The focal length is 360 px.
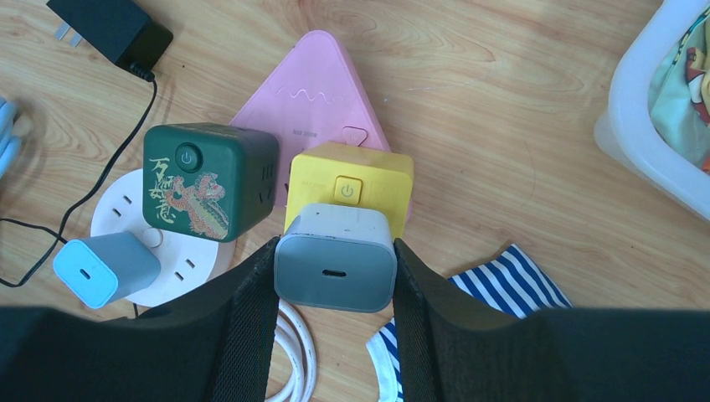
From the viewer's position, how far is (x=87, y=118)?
0.293 m

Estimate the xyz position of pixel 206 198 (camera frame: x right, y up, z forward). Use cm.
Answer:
(-7.5, 0.0, 18.5)

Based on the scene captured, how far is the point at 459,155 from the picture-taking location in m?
0.258

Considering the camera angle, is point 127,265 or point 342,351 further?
point 342,351

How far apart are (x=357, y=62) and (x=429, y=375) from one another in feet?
0.781

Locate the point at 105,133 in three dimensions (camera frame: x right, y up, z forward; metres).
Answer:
(-0.201, 0.053, 0.292)

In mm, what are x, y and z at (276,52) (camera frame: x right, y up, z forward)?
(-57, 112, 273)

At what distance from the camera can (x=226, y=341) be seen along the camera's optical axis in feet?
0.260

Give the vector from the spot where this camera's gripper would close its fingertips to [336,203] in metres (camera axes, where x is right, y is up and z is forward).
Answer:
(-0.001, 0.018, 0.027)

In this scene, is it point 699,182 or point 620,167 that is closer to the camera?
point 699,182

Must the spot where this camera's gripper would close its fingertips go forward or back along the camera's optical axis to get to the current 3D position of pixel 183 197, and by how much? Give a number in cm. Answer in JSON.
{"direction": "forward", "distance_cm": 3.8}

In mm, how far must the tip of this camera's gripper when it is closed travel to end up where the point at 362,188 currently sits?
38

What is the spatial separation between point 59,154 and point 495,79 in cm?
35.1

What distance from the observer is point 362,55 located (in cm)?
26.5

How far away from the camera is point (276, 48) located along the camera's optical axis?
27.3 cm

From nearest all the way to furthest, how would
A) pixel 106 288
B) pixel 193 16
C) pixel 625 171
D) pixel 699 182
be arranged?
1. pixel 699 182
2. pixel 106 288
3. pixel 625 171
4. pixel 193 16

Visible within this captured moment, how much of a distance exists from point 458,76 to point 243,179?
0.557 feet

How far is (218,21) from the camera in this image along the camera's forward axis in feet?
0.915

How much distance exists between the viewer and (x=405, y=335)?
10.3 cm

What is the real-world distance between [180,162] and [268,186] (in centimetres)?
5.3

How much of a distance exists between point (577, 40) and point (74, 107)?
0.390m

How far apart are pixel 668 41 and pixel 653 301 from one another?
182 mm

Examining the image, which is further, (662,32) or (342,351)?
(342,351)

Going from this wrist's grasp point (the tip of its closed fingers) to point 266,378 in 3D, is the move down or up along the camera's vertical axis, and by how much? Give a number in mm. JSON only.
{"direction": "down", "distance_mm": 39}

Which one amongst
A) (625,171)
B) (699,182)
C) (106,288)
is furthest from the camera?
(625,171)

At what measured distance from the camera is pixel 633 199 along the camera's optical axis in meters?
0.244

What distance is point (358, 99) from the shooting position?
21.9 centimetres
